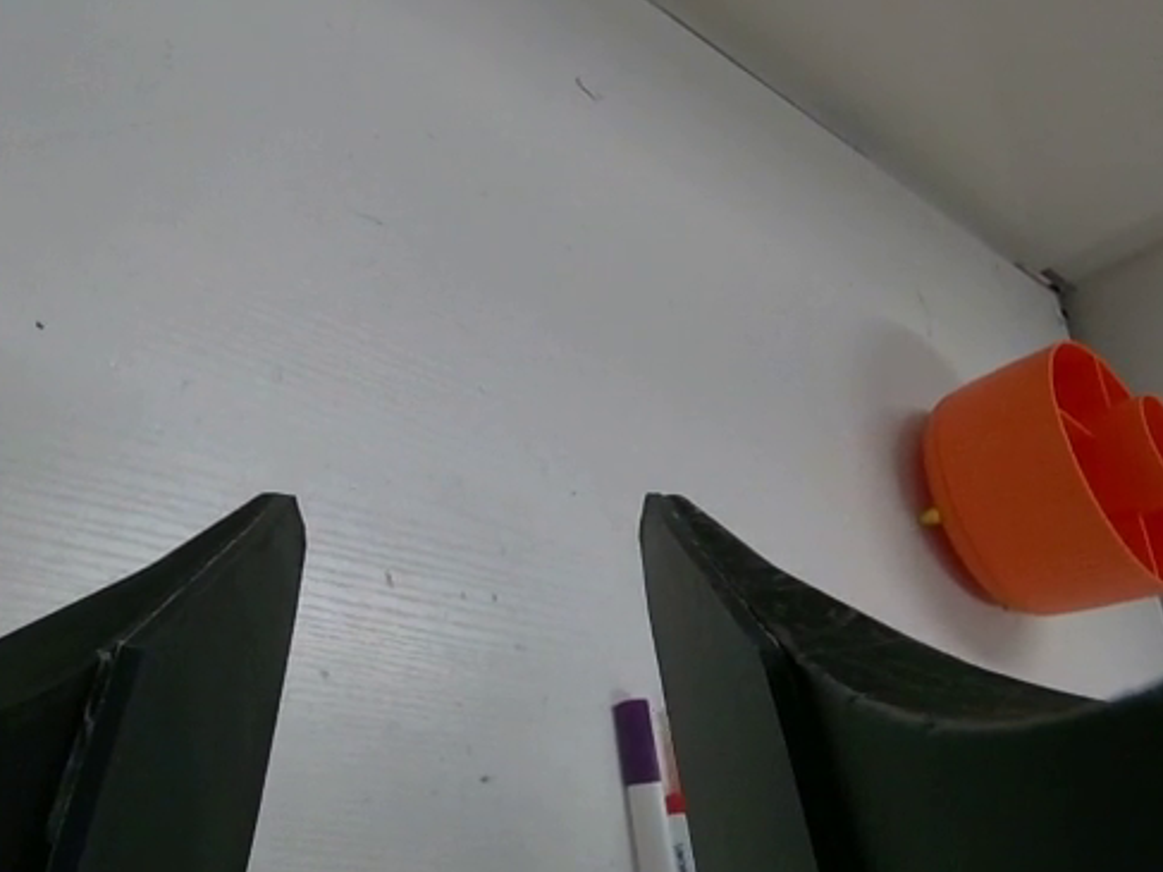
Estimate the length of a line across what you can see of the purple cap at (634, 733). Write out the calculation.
Actual span ≈ 2.8 cm
Edge pixels: (630, 702), (642, 782)
Span in the image = sqrt((642 - 630)^2 + (782 - 702)^2) = 81 px
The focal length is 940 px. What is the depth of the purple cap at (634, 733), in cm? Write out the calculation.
Distance = focal length * actual span / span in the image = 940 * 2.8 / 81 = 32.5 cm
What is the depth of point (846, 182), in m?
0.677
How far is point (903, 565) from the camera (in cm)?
51.7
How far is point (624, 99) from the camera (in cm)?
53.3
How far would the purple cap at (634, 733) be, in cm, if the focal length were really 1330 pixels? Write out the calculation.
Distance = focal length * actual span / span in the image = 1330 * 2.8 / 81 = 46.0 cm
